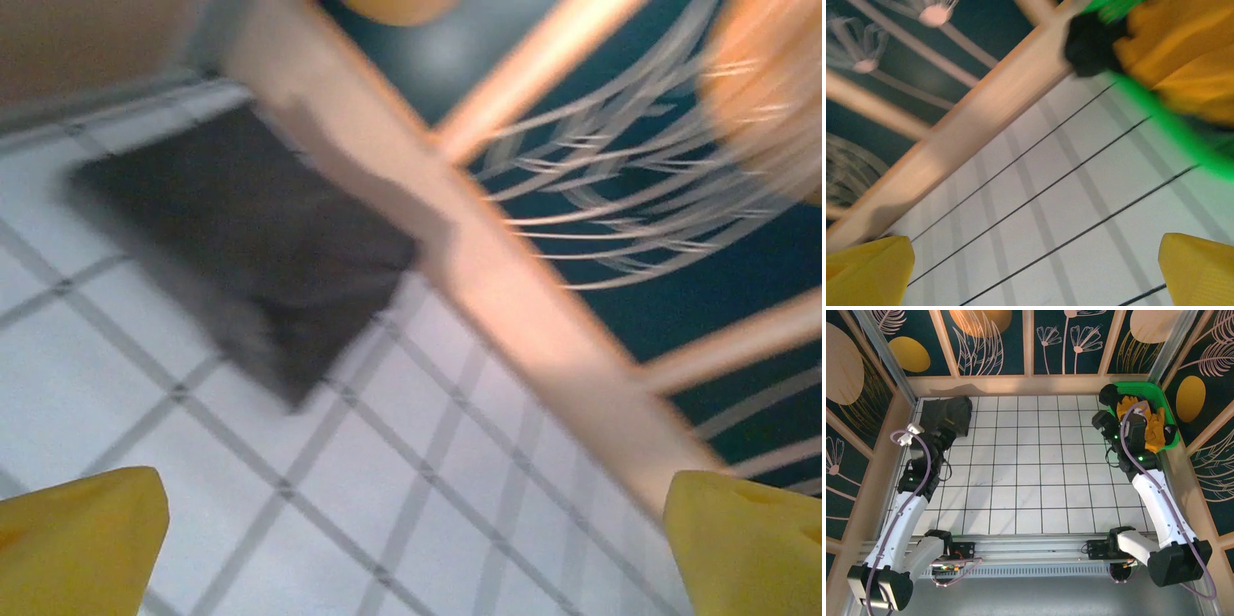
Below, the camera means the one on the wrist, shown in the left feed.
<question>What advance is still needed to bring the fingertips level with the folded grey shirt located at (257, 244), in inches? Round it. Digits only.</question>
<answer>12</answer>
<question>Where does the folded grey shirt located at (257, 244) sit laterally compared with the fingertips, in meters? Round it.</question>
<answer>left 0.12</answer>
